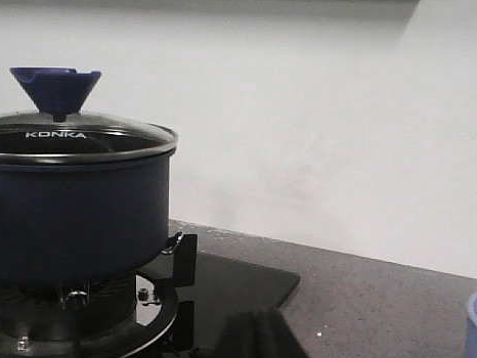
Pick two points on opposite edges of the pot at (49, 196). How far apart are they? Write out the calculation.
True span ≈ 14.4 cm
Opposite edges: (52, 69), (52, 285)
Apparent span = 285 - 69 = 216 px
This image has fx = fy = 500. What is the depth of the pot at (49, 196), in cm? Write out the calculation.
Depth = focal length × true span / apparent span = 500 × 14.4 / 216 = 33.3 cm
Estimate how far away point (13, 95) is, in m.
0.677
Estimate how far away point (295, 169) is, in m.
0.581
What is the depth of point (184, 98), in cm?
60.2
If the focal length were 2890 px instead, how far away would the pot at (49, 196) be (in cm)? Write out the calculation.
Depth = focal length × true span / apparent span = 2890 × 14.4 / 216 = 192.7 cm
